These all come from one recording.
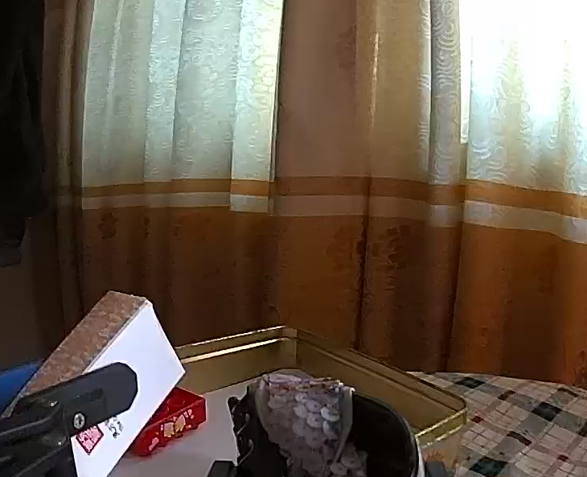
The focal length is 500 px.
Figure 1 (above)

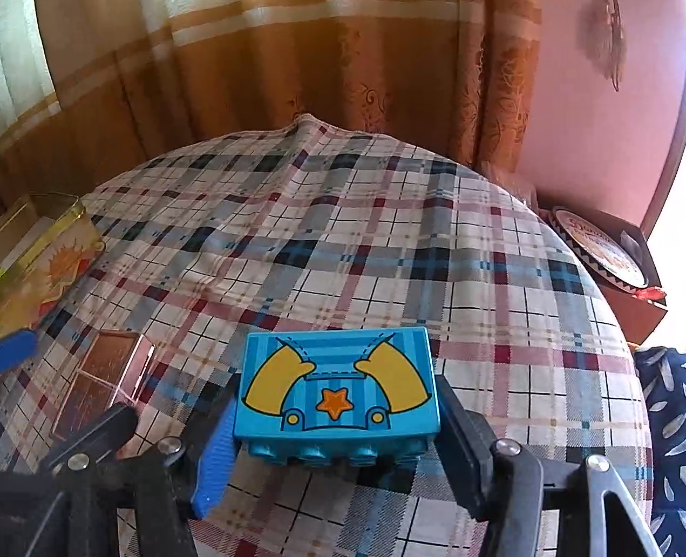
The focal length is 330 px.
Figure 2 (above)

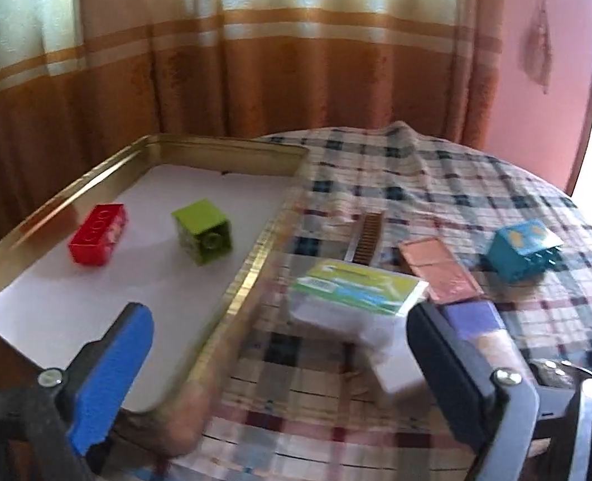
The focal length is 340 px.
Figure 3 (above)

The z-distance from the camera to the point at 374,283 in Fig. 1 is 83.2 cm.
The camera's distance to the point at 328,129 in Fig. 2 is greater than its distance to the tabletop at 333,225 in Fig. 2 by 9.0 cm.
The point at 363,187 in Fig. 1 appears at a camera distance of 82.9 cm.
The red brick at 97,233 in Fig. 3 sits 24.5 cm from the camera.
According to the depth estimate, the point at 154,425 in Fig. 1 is 29.3 cm from the camera.
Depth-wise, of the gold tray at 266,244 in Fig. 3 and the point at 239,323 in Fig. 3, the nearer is the point at 239,323 in Fig. 3.
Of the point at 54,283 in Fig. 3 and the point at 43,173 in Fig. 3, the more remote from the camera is the point at 43,173 in Fig. 3.
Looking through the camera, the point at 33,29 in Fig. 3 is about 57.5 cm away.
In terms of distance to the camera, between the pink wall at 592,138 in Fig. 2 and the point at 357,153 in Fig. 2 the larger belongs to the pink wall at 592,138 in Fig. 2.
